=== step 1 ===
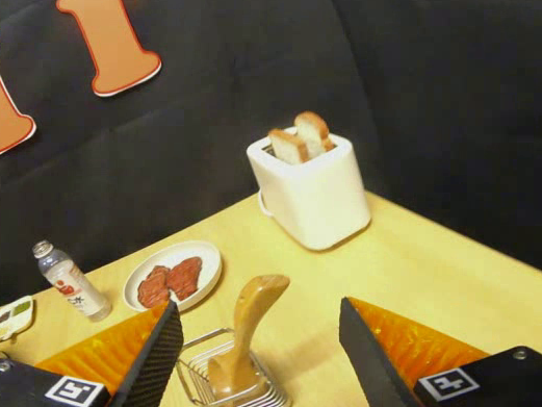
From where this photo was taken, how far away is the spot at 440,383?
7.4 centimetres
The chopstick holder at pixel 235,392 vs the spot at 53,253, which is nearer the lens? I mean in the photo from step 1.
the chopstick holder at pixel 235,392
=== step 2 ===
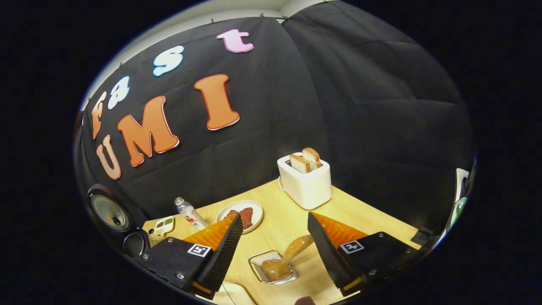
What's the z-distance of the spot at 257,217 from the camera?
44.5 centimetres
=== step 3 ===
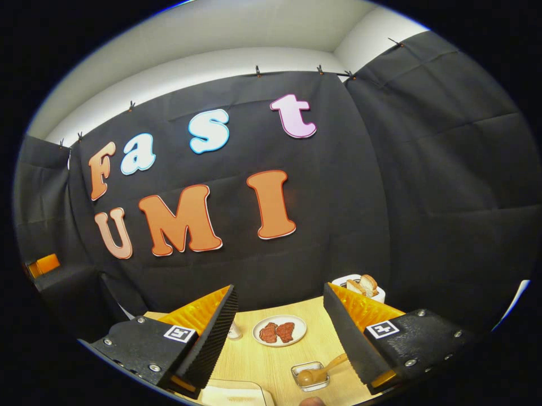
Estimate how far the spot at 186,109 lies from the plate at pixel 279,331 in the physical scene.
112.5 centimetres
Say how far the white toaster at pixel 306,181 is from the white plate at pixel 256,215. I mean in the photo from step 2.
24.1 centimetres
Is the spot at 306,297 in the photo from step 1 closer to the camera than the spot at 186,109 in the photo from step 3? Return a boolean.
true
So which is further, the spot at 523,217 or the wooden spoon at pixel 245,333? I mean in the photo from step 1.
the spot at 523,217
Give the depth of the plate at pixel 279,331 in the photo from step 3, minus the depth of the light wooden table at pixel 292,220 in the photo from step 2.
9.3 centimetres
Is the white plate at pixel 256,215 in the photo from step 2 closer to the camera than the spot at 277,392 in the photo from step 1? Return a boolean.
false
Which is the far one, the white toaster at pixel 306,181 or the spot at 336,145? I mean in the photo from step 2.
the spot at 336,145
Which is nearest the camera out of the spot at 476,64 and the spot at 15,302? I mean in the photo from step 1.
the spot at 476,64
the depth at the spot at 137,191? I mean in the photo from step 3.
67.1 centimetres
